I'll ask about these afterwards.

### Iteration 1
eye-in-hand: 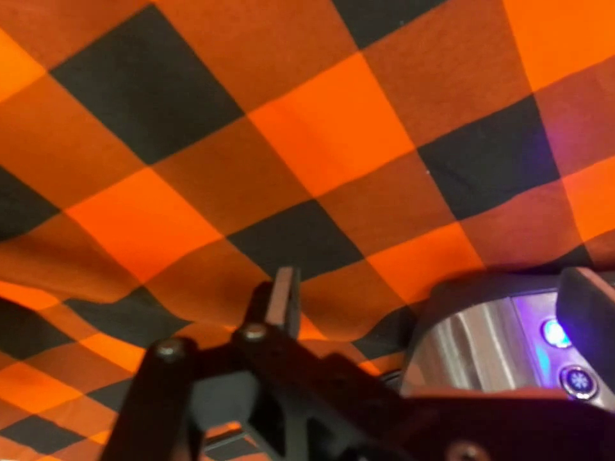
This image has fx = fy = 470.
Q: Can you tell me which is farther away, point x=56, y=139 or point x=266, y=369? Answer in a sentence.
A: Point x=56, y=139 is further away.

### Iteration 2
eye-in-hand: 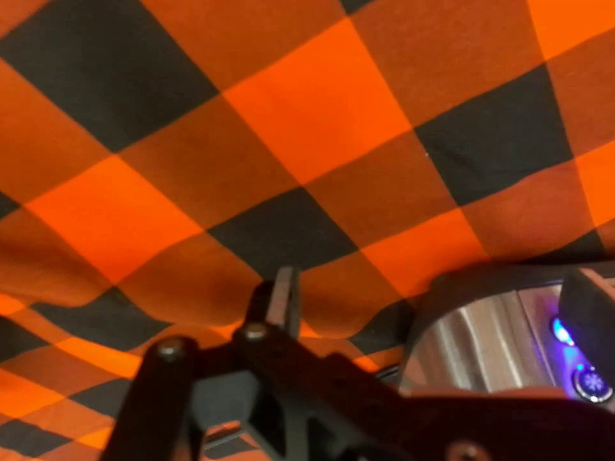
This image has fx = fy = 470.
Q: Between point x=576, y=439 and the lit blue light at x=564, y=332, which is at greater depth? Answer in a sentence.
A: My answer is the lit blue light at x=564, y=332.
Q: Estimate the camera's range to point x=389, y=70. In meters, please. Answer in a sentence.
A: That's 0.123 m.
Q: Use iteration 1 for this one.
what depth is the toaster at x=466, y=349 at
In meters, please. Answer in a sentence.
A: It's about 0.177 m away.

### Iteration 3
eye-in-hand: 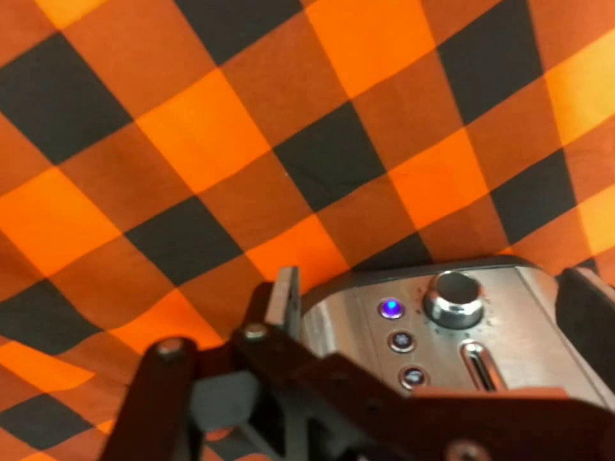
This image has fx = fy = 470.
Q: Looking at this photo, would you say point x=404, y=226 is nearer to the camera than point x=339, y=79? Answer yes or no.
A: No
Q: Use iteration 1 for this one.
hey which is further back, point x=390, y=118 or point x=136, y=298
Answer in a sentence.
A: Point x=136, y=298 is the farther one.
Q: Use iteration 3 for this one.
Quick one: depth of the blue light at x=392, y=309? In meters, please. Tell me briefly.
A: About 0.210 m from the camera.
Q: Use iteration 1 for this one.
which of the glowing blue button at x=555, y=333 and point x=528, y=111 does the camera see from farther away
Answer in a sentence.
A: The more distant is the glowing blue button at x=555, y=333.
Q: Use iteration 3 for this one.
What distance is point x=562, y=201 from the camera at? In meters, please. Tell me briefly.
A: Looks like 0.232 m.
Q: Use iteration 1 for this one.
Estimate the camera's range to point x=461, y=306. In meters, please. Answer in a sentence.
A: I'd estimate 0.182 m.
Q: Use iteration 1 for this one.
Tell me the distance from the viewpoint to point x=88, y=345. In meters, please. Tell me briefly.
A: 0.234 m or so.
